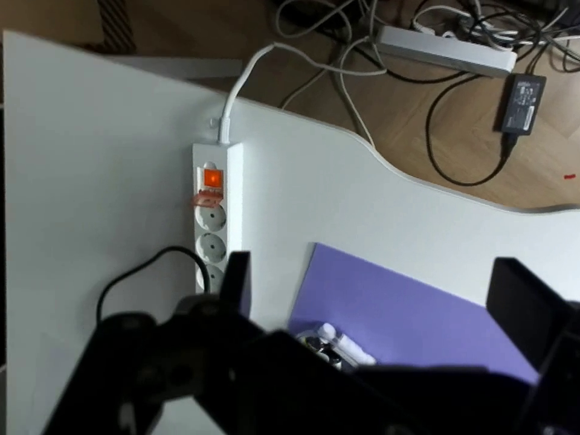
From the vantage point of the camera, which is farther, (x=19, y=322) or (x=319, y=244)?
(x=19, y=322)

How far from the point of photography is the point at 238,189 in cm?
53.3

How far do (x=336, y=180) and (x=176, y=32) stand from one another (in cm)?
97.3

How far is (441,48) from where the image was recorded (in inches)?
39.70

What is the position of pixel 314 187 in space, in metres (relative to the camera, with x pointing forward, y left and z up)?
(0.521, -0.029, 0.035)

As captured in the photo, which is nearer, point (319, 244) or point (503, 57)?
point (319, 244)

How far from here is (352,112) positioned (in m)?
1.173

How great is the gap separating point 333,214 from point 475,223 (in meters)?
0.155

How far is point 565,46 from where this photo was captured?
1.004 meters

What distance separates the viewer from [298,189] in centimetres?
52.7

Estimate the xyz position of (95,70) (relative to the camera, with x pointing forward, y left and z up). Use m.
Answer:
(0.555, 0.243, 0.183)

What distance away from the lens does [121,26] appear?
1230mm

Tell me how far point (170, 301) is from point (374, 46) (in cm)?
80.1

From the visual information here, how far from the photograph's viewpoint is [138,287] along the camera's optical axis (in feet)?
2.119

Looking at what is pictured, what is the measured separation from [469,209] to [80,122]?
19.49 inches

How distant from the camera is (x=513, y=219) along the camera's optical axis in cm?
46.8

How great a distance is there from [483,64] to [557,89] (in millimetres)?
199

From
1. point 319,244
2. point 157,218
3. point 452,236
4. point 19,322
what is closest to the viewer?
point 452,236

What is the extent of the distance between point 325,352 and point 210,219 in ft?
0.732

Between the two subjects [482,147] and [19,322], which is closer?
[19,322]

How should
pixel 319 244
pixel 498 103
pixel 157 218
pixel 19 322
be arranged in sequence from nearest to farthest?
pixel 319 244 < pixel 157 218 < pixel 19 322 < pixel 498 103

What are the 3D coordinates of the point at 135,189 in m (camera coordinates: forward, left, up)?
(0.592, 0.206, 0.037)

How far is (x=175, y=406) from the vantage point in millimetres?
705
